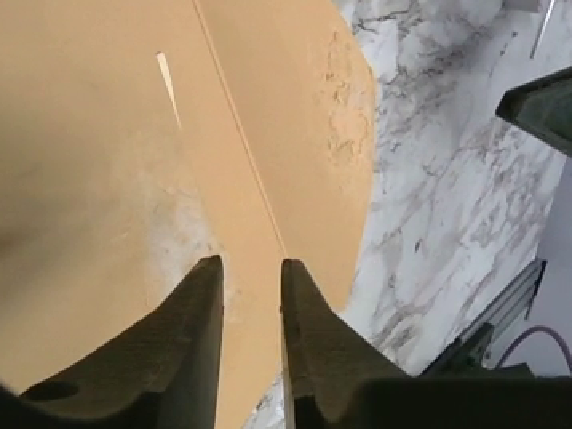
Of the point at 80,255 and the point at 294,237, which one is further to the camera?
the point at 294,237

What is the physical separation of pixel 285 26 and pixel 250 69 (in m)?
0.021

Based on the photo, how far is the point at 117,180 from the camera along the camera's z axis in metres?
0.167

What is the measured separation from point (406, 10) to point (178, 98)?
0.143 m

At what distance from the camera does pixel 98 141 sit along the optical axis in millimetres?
157

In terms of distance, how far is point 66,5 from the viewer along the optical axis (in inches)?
5.38

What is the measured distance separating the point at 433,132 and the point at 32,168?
10.19 inches

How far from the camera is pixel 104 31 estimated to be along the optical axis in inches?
5.80

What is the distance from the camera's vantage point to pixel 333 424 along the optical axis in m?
0.043

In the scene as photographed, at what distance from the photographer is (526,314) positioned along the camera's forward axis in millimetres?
868

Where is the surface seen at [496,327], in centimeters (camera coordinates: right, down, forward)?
(23.6, 12.6, 70.8)

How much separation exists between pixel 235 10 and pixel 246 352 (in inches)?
5.43

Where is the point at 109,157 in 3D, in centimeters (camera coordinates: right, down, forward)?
(-4.6, -1.5, 16.2)

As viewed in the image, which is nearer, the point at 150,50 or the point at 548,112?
the point at 150,50

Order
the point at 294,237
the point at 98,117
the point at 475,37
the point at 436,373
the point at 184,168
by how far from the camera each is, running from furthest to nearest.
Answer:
the point at 436,373, the point at 475,37, the point at 294,237, the point at 184,168, the point at 98,117

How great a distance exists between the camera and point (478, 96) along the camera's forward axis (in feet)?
1.320

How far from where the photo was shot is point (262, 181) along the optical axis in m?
0.227

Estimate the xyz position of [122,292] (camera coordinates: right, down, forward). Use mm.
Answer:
(-48, 23, 183)

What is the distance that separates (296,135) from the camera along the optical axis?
0.235 m

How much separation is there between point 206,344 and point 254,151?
0.112 m

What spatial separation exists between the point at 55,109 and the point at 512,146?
0.447 metres

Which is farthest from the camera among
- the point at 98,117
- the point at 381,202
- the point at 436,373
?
the point at 436,373
